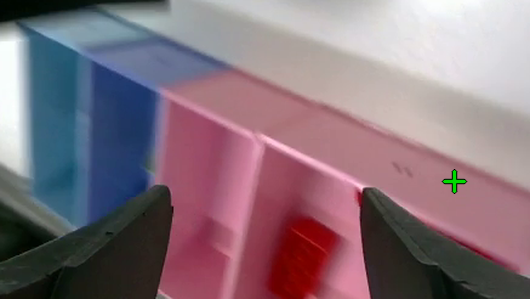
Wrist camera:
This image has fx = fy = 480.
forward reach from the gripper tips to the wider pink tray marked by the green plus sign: 71 millimeters
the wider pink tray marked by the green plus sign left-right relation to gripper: right
